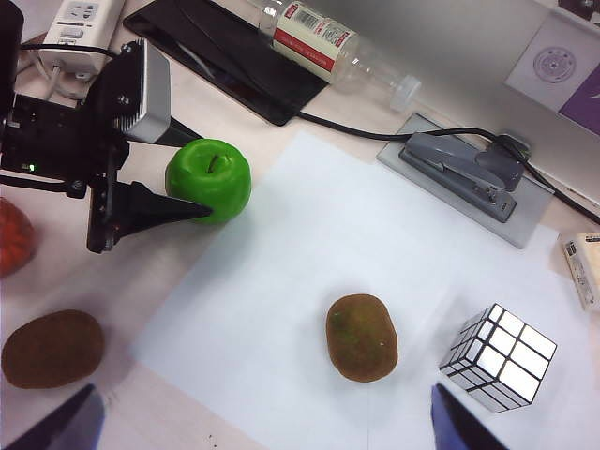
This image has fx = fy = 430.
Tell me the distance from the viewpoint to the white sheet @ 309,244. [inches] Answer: 17.1 inches or so.
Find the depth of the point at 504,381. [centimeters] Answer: That's 32.8 centimeters.
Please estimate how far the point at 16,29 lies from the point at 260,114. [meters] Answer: My estimate is 0.274 meters.
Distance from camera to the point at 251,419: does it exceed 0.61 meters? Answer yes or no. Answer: No.
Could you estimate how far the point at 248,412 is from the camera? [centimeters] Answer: About 35.6 centimeters.
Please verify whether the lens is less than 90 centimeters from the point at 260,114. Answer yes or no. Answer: Yes.
